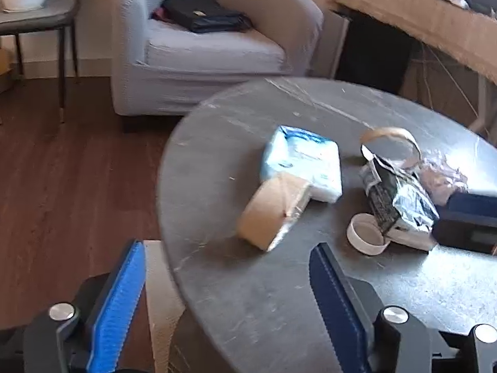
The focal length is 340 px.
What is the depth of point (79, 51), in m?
1.494
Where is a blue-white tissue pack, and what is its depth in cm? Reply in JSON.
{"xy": [296, 151], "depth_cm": 26.0}
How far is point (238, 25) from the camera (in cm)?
121.4
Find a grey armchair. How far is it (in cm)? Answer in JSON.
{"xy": [166, 70], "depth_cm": 102.9}
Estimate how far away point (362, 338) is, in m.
0.070
